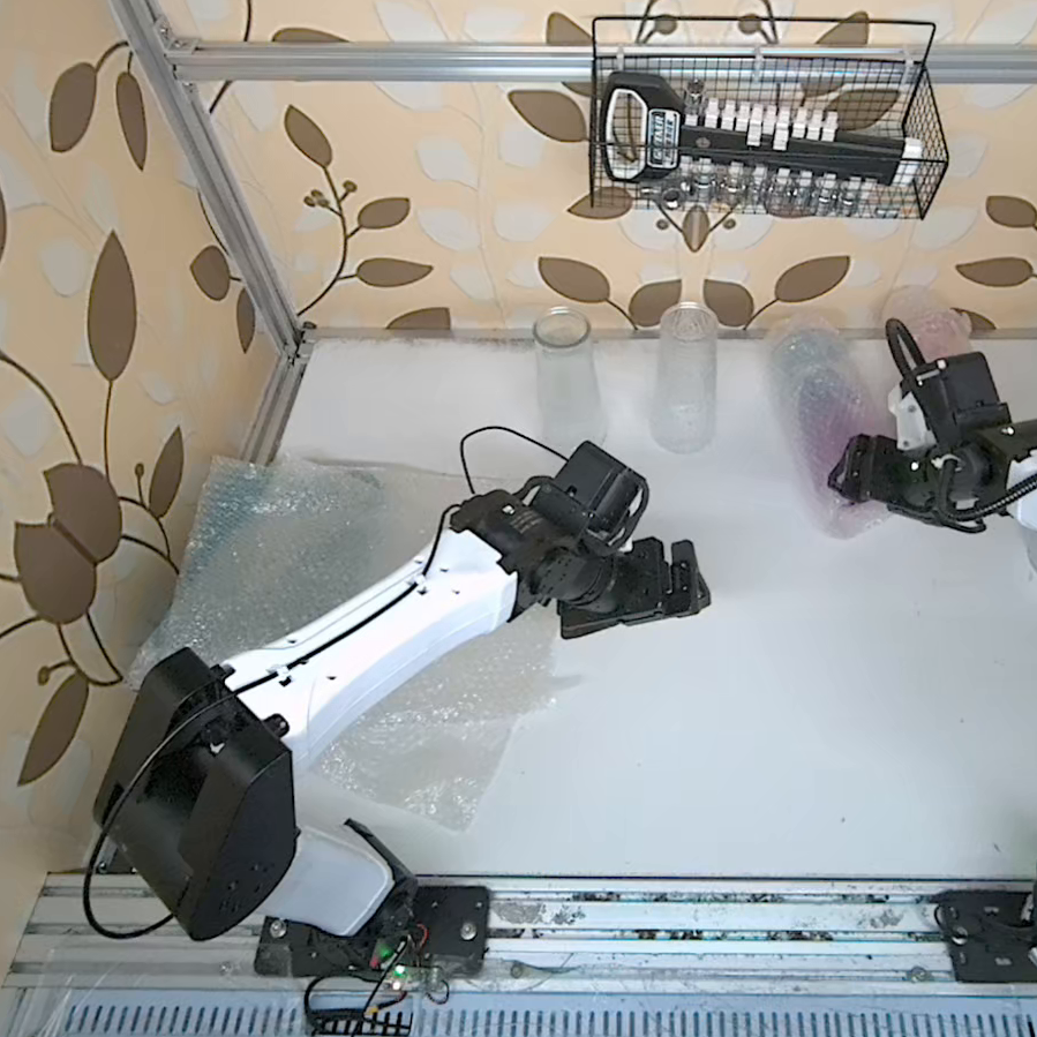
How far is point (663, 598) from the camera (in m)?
0.714
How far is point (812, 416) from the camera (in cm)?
103.3
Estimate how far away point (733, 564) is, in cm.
103.8
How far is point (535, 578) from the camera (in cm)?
58.3
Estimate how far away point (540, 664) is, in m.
0.899
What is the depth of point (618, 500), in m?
0.662
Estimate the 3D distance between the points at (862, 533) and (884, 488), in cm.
19.3
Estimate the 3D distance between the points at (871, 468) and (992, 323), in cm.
55.9
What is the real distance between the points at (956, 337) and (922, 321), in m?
0.050
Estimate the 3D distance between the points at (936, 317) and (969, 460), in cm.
49.2
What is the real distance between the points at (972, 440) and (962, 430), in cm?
4.9
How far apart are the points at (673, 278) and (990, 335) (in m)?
0.483
